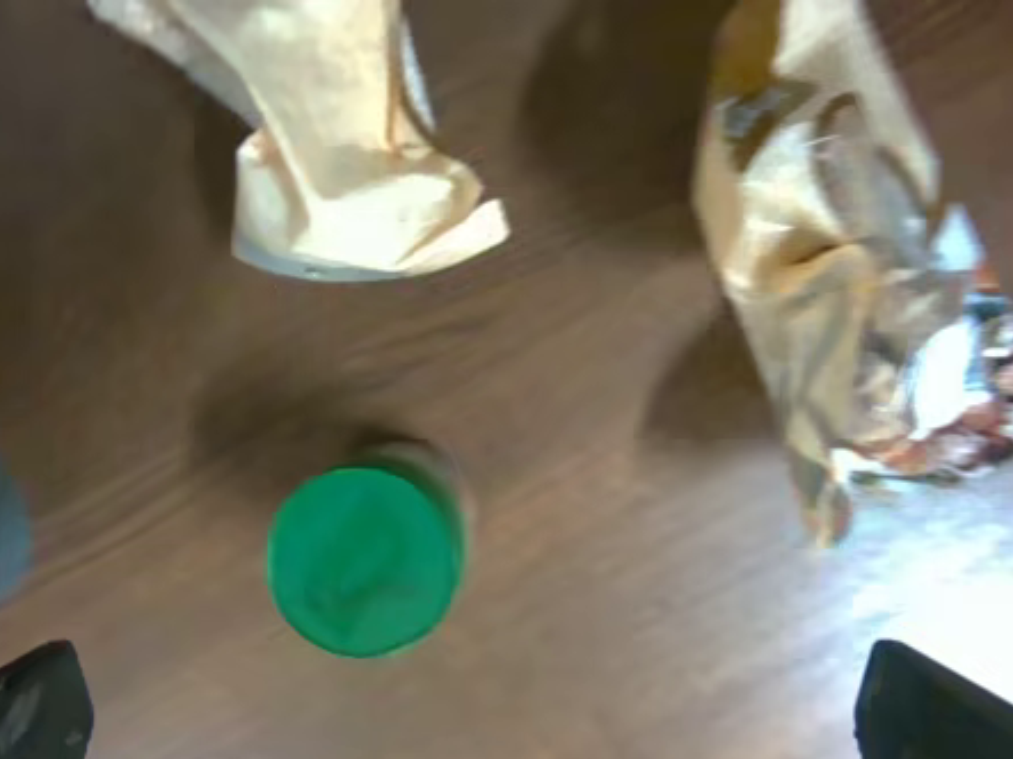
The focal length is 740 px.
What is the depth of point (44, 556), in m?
0.342
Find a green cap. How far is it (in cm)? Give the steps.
Position in the image: (367, 538)
Edge pixels: (268, 562), (463, 562)
Size in the image = 463 − 268 = 195 px
Actual size ≈ 6.5 cm
Depth = focal length × actual size / size in the image = 740 × 6.5 / 195 = 24.7 cm
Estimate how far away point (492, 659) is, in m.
0.331
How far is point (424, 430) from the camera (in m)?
0.327
